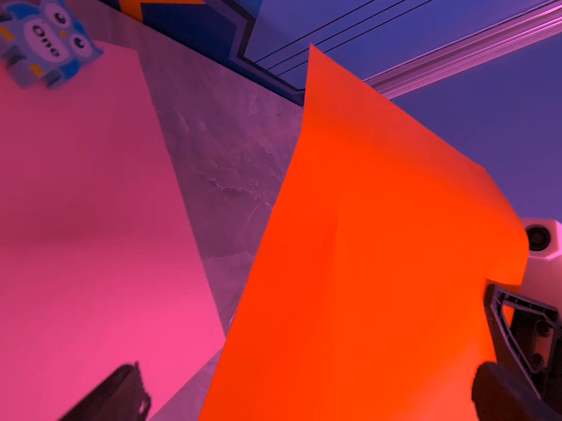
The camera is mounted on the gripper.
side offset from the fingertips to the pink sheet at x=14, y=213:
Left 7.5 in
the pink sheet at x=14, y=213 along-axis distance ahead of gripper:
5.1 in
